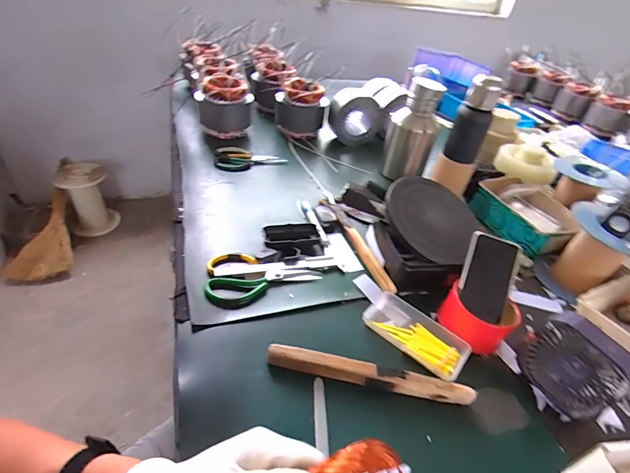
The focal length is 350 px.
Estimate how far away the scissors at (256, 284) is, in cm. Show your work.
Opposite edges: (209, 278), (320, 278)
True size across the view ≈ 18.9 cm
Apparent size = 320 − 209 = 111 px
Distance = focal length × true size / apparent size = 350 × 18.9 / 111 = 59.6 cm
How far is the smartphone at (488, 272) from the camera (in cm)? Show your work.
Opposite edges: (499, 237), (475, 317)
True size across the view ≈ 13.4 cm
Apparent size = √((499 − 475)² + (317 − 237)²) = 84 px
Distance = focal length × true size / apparent size = 350 × 13.4 / 84 = 55.8 cm
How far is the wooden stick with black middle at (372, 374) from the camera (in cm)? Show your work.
Opposite edges: (266, 352), (476, 397)
True size across the view ≈ 29.0 cm
Apparent size = √((476 − 266)² + (397 − 352)²) = 215 px
Distance = focal length × true size / apparent size = 350 × 29.0 / 215 = 47.2 cm
